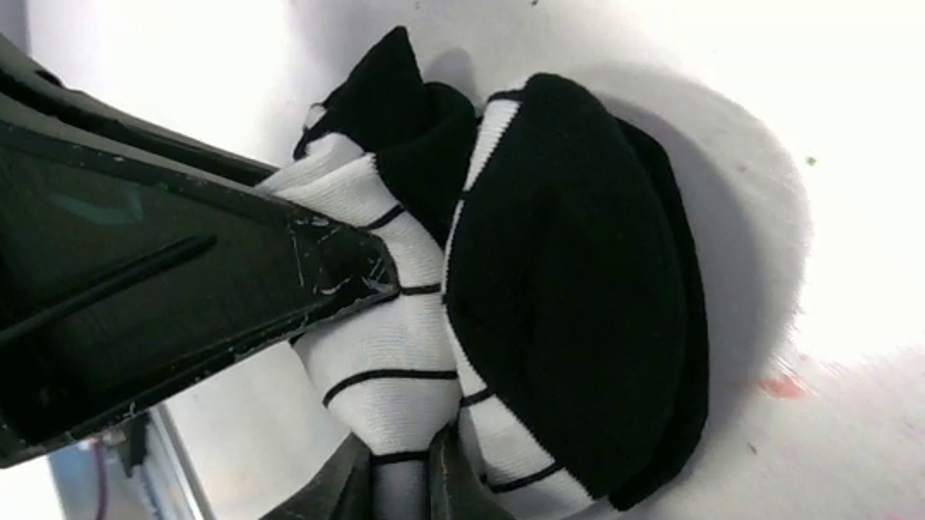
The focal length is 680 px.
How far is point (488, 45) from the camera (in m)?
0.129
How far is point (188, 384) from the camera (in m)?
0.136
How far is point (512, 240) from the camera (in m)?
0.112
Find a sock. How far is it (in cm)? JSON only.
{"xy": [573, 277], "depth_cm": 10.7}
